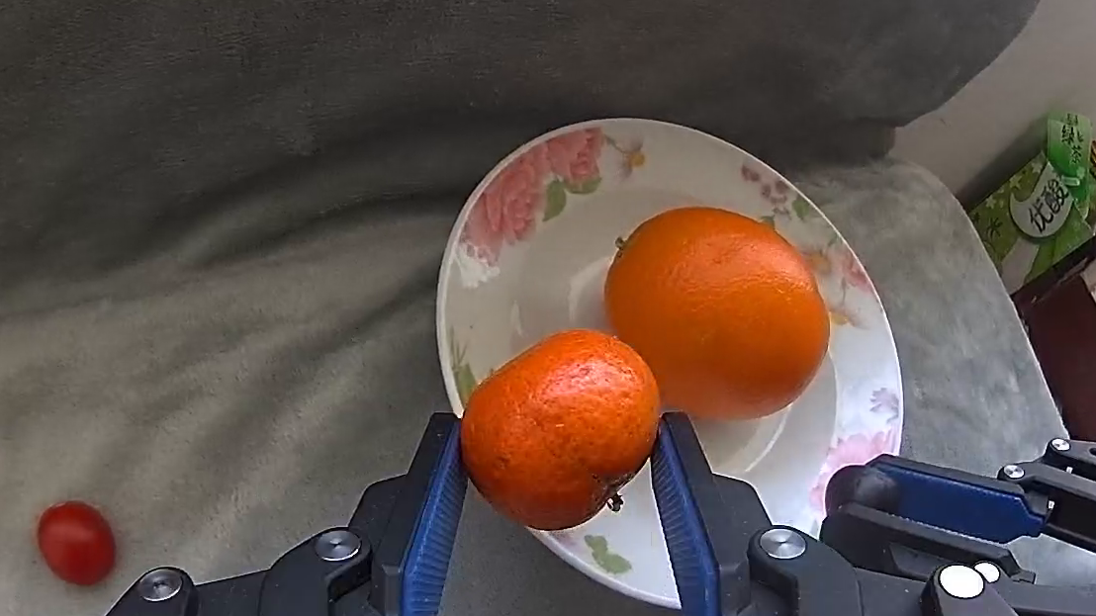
If the camera had to face away from the large orange near <718, 310>, which way would it rotate, left or right?
left
Which way, right or left in the image, would the cherry tomato near <75, 543> be shoved if the small tangerine near <560, 427> were pushed straight into it?
left
To grab the large orange near <718, 310>, should the gripper move toward the left or right side of the image?
right
Suppose the small tangerine near <560, 427> and the cherry tomato near <75, 543> trade spots. Would the small tangerine near <560, 427> then be the one farther left in the image?
yes
